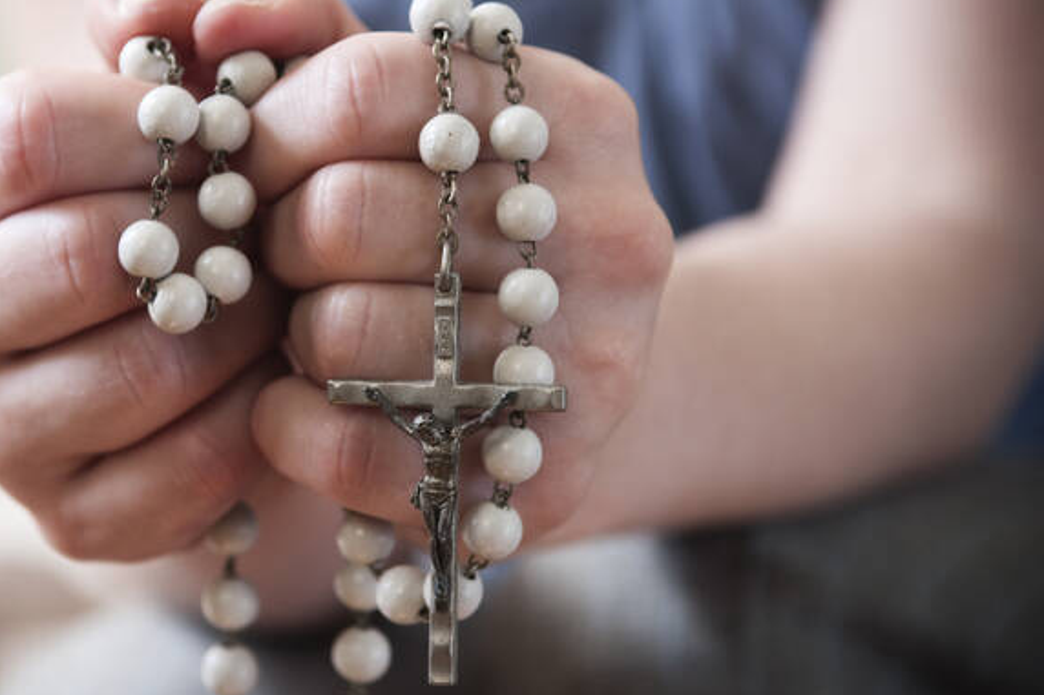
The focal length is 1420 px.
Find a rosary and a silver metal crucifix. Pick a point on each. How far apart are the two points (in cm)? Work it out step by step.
Rosary: at (396, 398), depth ~ 16.9 cm
Silver metal crucifix: at (444, 451), depth ~ 16.7 cm
Offset across the image ~ 0.8 cm
Depth offset = 16.9 - 16.7 = 0.2 cm
Total distance = sqrt(offset across the image**2 + depth offset**2) = sqrt(0.8**2 + 0.2**2) = 0.8 cm
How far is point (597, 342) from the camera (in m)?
0.177
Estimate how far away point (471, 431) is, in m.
0.169
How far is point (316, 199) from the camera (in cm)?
17.0
